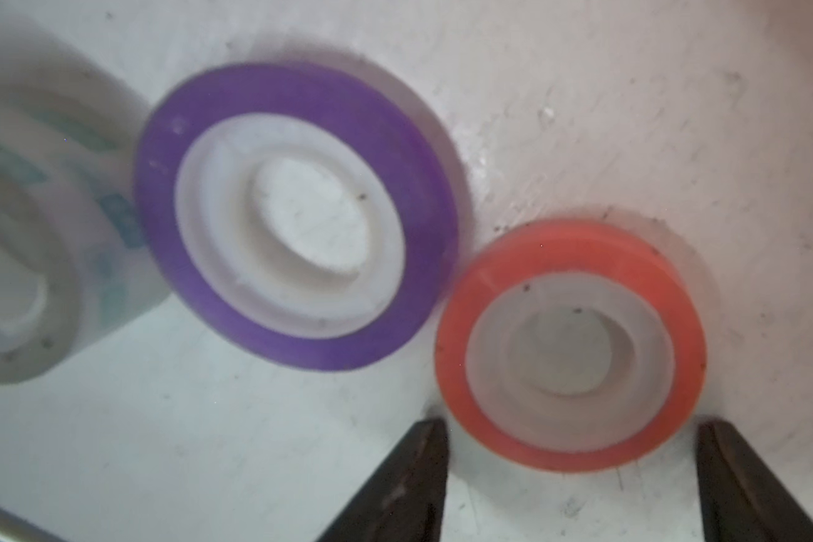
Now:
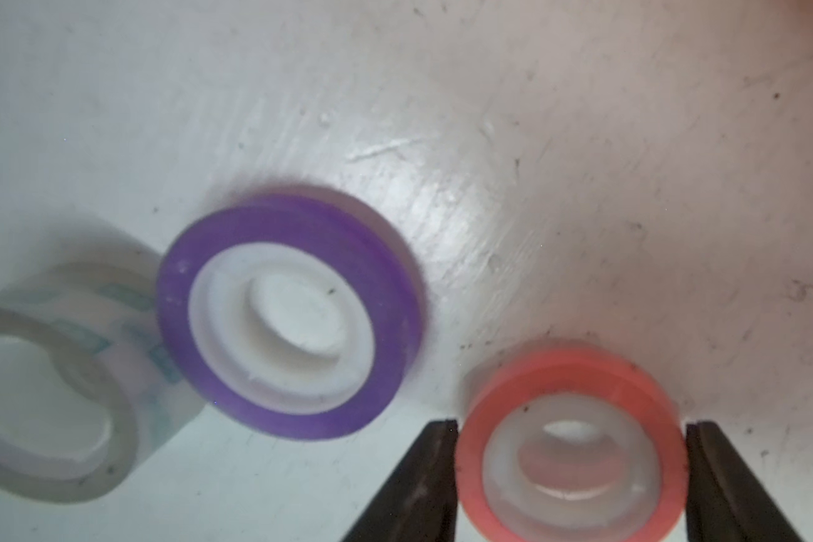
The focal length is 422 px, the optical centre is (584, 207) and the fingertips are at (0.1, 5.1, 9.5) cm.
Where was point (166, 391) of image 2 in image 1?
[123, 257]
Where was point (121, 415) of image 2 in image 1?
[58, 270]
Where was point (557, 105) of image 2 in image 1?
out of view
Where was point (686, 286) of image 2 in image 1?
[785, 162]
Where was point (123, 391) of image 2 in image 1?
[61, 239]
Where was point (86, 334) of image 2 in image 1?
[13, 160]
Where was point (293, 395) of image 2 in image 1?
[290, 313]
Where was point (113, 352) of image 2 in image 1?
[48, 188]
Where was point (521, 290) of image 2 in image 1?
[577, 156]
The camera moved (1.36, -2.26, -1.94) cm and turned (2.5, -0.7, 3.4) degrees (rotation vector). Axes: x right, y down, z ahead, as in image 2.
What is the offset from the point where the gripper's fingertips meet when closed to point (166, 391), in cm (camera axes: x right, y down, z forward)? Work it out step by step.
Match in image 1: (123, 257)
Lens distortion: small, but non-square pixels can throw off triangulation
Depth ≈ 9.4 cm
Right of the camera ≈ -9.3 cm
Down from the camera ≈ 3.9 cm
From the fingertips = (right, down, depth) - fingertips = (-9.3, 3.9, 9.4) - (0.1, 5.1, 9.5) = (-9.4, -1.2, -0.1) cm
Between the fingers? no
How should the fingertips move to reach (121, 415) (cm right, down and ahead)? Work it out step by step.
Match in image 1: (58, 270)
Lens distortion: small, but non-square pixels can throw off triangulation
Depth ≈ 8.7 cm
Right of the camera ≈ -9.6 cm
Down from the camera ≈ 4.0 cm
From the fingertips = (right, down, depth) - fingertips = (-9.6, 4.0, 8.7) - (0.1, 5.1, 9.5) = (-9.7, -1.1, -0.8) cm
Between the fingers? no
